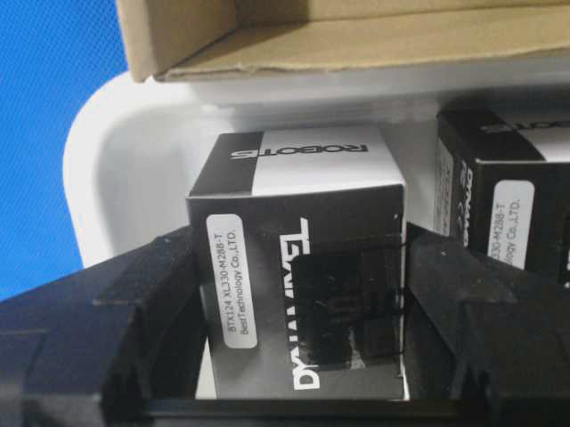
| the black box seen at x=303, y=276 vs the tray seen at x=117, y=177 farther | tray |
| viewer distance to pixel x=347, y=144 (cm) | 14.6 |
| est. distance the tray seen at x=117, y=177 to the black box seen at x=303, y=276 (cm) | 6.3 |
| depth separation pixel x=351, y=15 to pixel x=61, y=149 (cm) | 2.7 |
